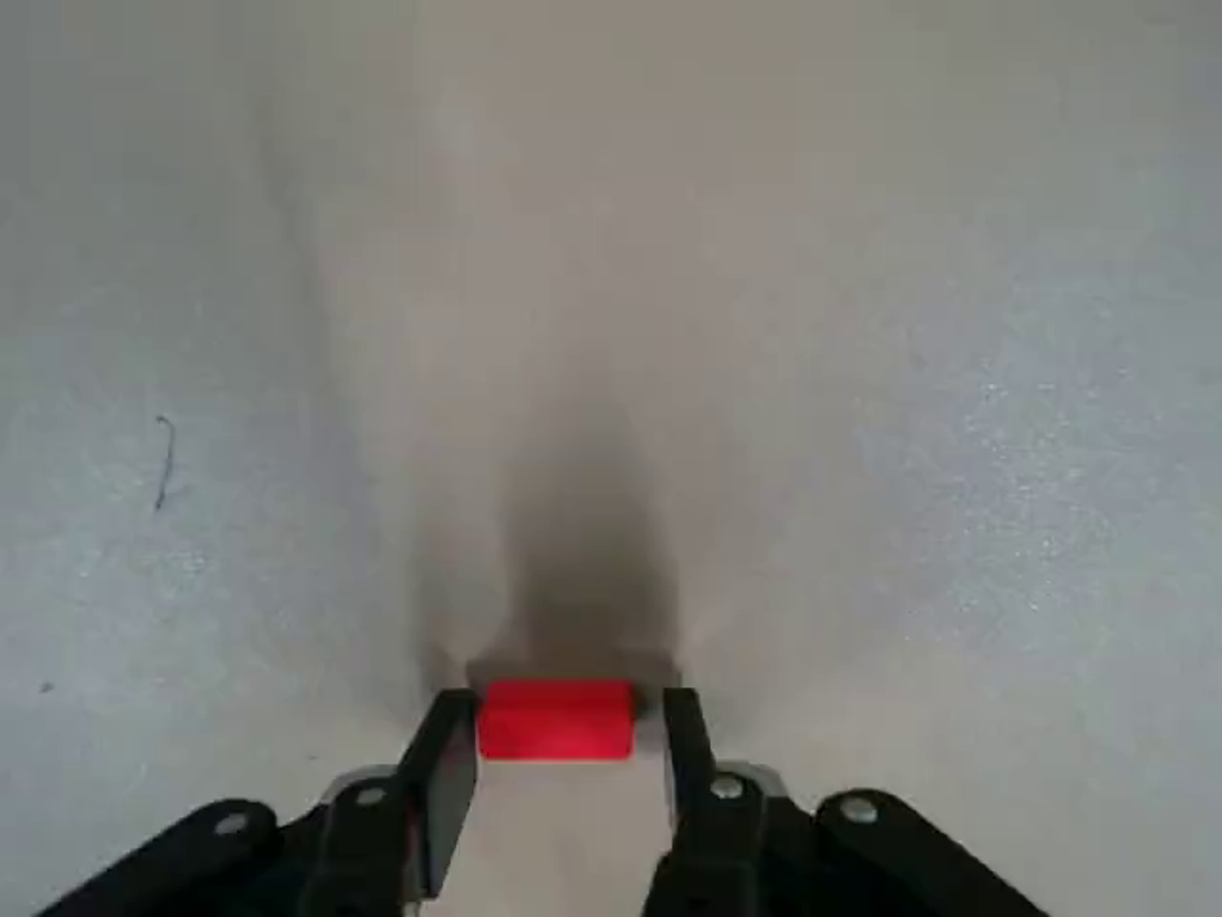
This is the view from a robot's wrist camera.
For the small red block, the width is 1.5 cm.
Measured along its longest side, the small red block is about 3.1 cm.
From where the picture was taken, the small red block is about 14.9 cm away.
